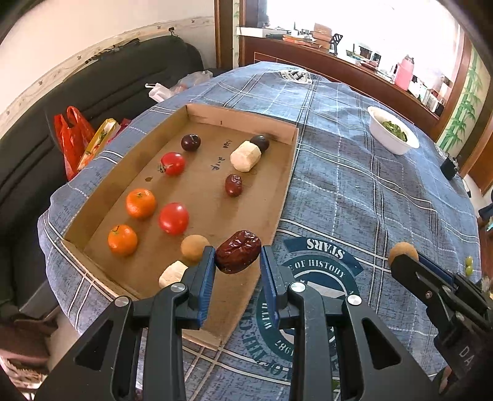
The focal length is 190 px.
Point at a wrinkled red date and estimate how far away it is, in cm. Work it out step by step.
Location: (240, 250)
Edge pixels: (218, 268), (257, 237)
Apparent size = √((257 − 218)² + (268 − 237)²) = 50 px
True size ≈ 3.2 cm
Depth = focal length × true size ÷ apparent size = 190 × 3.2 ÷ 50 = 12.2 cm
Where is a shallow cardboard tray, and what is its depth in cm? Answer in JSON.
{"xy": [218, 215], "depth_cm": 21.5}
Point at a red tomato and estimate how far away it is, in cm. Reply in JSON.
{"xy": [173, 216], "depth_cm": 18.3}
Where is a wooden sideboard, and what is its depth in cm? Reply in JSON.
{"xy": [254, 49], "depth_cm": 89.1}
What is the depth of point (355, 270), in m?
0.18
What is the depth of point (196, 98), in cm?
36.3
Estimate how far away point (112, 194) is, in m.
0.21
